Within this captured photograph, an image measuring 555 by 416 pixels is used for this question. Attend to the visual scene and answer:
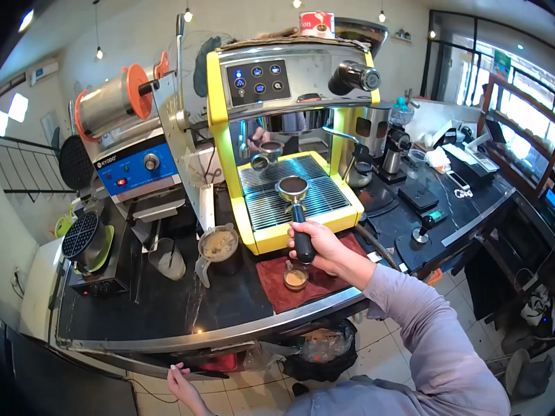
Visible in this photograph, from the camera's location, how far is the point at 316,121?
1.304 ft

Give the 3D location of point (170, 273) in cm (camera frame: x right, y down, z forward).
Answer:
(-28.7, 17.2, 50.1)

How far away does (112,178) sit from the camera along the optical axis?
0.376 metres

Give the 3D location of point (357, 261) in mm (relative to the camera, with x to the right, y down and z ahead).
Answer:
(136, 91, 340)

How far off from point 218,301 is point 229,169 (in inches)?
12.90

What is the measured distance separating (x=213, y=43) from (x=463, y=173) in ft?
10.188

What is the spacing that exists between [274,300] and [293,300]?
0.044 metres

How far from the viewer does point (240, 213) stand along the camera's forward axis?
524mm

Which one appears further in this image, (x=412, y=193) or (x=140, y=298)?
(x=412, y=193)

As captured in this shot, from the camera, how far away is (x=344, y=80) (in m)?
0.302

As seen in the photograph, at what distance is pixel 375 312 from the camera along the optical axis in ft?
1.296

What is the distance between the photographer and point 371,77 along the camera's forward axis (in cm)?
25.7

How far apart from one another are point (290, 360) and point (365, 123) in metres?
1.063

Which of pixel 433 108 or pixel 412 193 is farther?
pixel 433 108

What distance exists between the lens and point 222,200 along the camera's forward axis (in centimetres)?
82.2

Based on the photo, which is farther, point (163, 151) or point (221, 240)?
point (221, 240)

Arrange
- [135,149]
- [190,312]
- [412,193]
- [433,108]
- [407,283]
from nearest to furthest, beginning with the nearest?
[407,283], [135,149], [190,312], [412,193], [433,108]

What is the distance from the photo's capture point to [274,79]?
0.285 meters

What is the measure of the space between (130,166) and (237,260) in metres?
0.362

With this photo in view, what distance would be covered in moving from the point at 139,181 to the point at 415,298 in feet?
1.947

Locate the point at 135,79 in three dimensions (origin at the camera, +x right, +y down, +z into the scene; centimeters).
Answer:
(-26.7, -23.4, 27.5)

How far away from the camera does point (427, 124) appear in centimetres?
83.4

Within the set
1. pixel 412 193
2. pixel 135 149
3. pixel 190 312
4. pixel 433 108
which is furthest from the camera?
pixel 433 108
